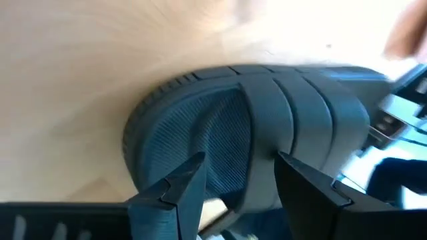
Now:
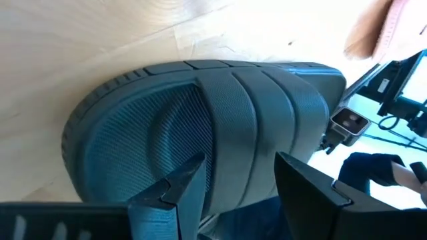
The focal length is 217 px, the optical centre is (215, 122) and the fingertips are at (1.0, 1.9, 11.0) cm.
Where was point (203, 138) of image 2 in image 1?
[242, 140]
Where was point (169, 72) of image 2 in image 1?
[215, 77]
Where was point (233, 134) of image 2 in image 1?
[270, 137]
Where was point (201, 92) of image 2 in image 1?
[243, 96]
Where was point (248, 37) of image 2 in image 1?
[288, 41]
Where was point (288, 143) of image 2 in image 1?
[323, 149]
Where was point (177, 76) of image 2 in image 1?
[222, 81]
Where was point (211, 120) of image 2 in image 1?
[250, 123]
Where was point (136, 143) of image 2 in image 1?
[184, 142]
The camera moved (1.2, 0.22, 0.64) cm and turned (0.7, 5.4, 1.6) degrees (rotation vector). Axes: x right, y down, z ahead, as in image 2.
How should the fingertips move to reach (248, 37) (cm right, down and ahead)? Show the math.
Same point in image 1: (288, 41)
Lens distortion: small
Without the rotation = (288, 41) rotated by (-0.7, -5.4, -1.6) degrees = (263, 44)
Parallax in x = 263 - 248 = 15 px
Pixels from centre = 263 - 215 = 48 px
Depth = (focal length · move right - pixels from centre · move ahead) / parallax = (217 · 1.2 - 48 · 0.64) / 15 = (260.4 - 30.72) / 15 = 229.68 / 15 = 15.3 cm
Right of the camera = (x - centre x) · depth / focal length = (248 - 215) · 15.3 / 217 = 2.3 cm
Down from the camera = (y - centre y) · depth / focal length = (37 - 122) · 15.3 / 217 = -6.0 cm
Offset = (right, down, depth) - fingertips = (2.3, -6.0, 15.3) - (1.0, 1.9, 11.0) = (1.3, -7.9, 4.3) cm
Between the fingers? no
